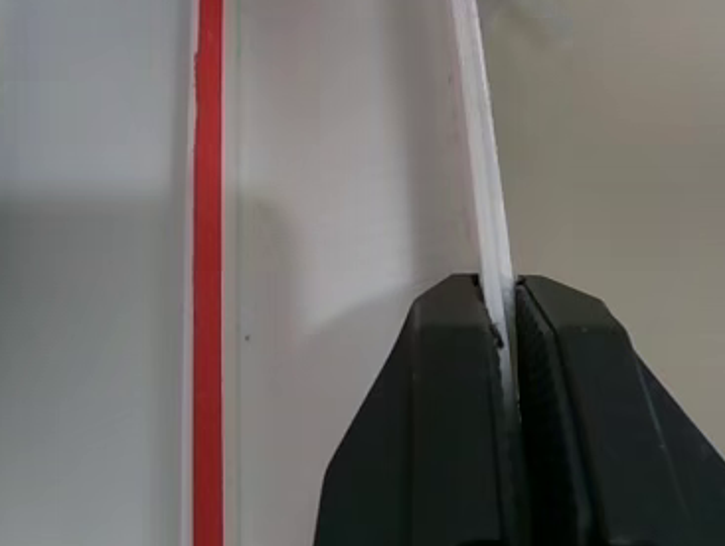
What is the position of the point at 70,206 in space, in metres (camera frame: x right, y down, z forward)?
(-0.044, -0.010, 0.122)

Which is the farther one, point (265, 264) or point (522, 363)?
point (265, 264)

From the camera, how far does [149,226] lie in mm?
121

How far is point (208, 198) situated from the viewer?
0.121 m

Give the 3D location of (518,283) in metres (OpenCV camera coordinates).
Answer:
(0.018, 0.001, 0.088)

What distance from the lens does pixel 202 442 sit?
0.360 ft

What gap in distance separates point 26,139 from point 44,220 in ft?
0.047

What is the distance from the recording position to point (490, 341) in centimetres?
7.6

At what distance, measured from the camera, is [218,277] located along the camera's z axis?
118 millimetres

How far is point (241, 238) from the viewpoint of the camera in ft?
0.389

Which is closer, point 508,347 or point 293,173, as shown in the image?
point 508,347

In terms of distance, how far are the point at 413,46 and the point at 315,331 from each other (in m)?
0.049

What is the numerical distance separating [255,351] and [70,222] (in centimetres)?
3.5

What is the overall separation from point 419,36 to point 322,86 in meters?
0.018

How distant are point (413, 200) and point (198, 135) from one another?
3.6 centimetres

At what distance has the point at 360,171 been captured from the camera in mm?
119

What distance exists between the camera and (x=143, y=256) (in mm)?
120

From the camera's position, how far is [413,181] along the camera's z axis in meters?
0.117

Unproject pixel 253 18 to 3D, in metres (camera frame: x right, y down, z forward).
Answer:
(-0.018, -0.042, 0.129)
